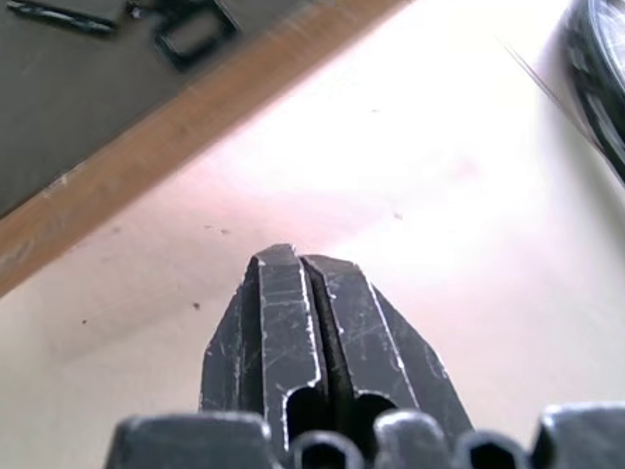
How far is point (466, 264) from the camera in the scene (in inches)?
7.20

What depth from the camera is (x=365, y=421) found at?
0.066m

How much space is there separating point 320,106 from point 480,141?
0.196 ft

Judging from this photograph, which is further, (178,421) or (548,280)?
(548,280)

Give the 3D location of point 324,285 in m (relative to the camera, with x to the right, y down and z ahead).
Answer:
(0.002, 0.008, 0.083)

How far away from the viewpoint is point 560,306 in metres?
0.180

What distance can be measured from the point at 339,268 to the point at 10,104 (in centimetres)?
10.3

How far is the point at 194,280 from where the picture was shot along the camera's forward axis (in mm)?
177

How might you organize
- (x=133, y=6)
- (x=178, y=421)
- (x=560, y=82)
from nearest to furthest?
(x=178, y=421), (x=133, y=6), (x=560, y=82)

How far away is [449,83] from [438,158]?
0.037 m

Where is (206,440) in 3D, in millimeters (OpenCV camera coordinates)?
(-10, 19, 50)

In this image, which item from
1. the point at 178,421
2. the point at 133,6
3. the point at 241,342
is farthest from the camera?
the point at 133,6

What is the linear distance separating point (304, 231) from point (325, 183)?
0.068ft

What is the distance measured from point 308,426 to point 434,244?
0.414ft

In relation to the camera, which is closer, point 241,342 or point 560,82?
point 241,342

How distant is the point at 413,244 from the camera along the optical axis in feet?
0.602

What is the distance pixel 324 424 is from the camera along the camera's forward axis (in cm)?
6.8

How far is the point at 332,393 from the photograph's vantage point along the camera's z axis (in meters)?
0.068

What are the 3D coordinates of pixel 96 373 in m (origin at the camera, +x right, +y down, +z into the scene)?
(-0.064, 0.042, 0.159)

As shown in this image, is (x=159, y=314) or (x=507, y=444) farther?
(x=159, y=314)

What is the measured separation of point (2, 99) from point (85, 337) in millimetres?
73

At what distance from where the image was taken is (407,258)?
180 millimetres

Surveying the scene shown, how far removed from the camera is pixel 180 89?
138 millimetres
